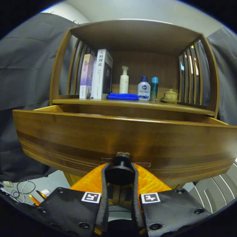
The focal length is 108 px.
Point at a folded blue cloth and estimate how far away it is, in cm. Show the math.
Position in the image: (123, 96)
Edge pixels: (107, 95), (138, 97)
Size in pixels = √((138 - 107)² + (97 - 95)²) = 31 px
Physical size ≈ 13.7 cm
Distance = focal length · physical size / size in pixels = 108 · 13.7 / 31 = 47.7 cm
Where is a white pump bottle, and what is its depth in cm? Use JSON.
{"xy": [124, 80], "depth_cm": 48.9}
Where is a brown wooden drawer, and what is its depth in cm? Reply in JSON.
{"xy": [127, 138], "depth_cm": 12.9}
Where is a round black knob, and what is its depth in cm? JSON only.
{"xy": [120, 171], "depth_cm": 10.4}
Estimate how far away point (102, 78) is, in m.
0.40
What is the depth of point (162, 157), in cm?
13.2
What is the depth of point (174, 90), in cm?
56.0
